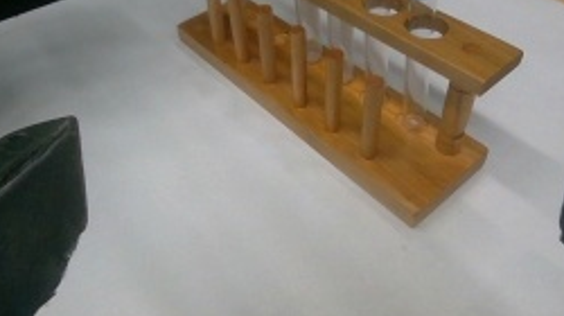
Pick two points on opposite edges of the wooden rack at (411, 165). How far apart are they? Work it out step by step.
True span ~ 21.2 cm
Edge pixels: (203, 12), (486, 147)
Span in the image = sqrt((486 - 203)**2 + (147 - 12)**2) = 314 px
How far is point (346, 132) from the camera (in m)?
0.300
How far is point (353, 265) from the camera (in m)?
0.252
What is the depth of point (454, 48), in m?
0.241
